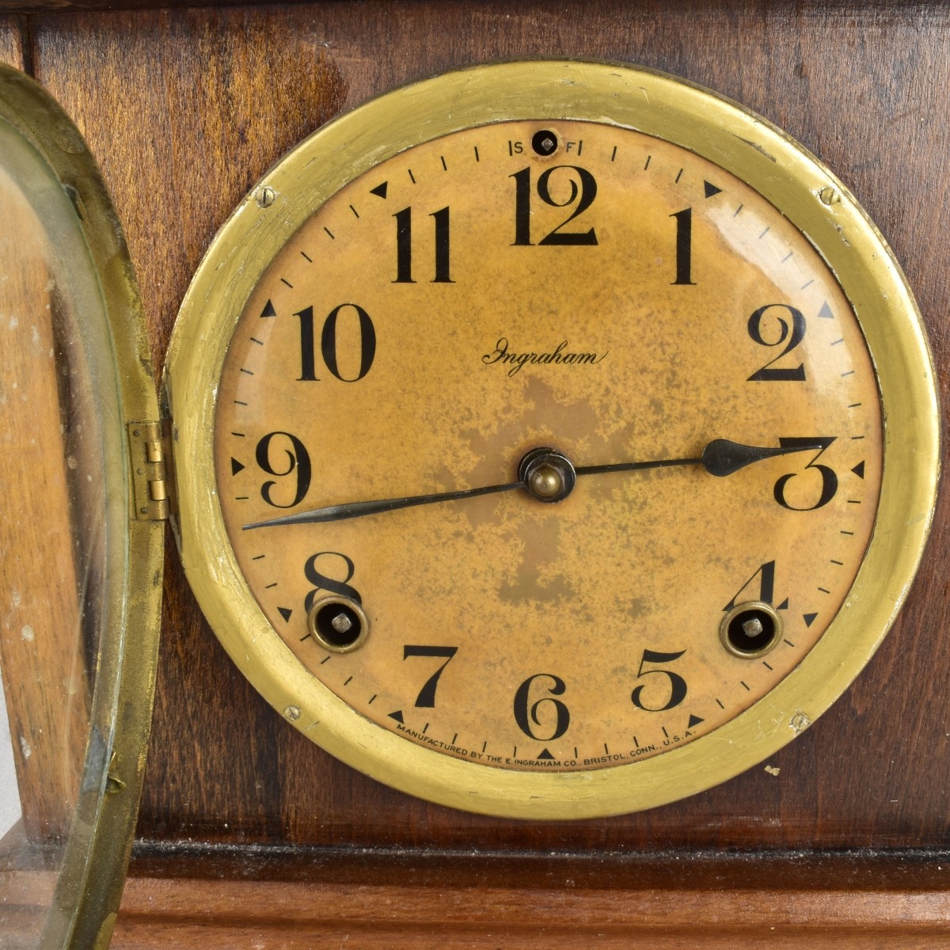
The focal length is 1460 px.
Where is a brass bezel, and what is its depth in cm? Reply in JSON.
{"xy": [666, 123], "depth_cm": 29.6}
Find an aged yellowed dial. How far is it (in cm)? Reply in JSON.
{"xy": [551, 438], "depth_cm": 31.0}
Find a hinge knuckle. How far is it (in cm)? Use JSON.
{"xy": [148, 470], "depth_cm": 30.8}
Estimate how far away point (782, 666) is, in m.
0.315
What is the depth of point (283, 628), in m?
0.320
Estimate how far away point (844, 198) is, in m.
0.298
